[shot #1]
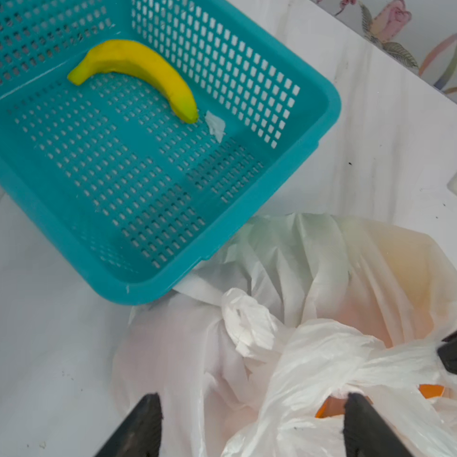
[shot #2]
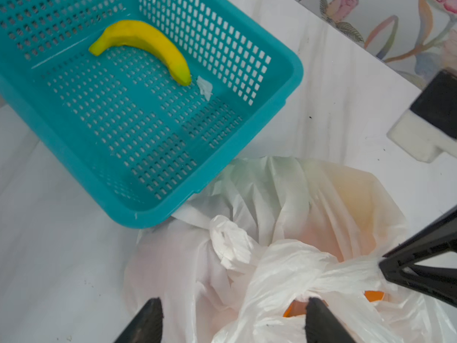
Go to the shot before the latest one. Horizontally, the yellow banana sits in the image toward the left.
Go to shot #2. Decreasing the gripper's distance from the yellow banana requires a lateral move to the left.
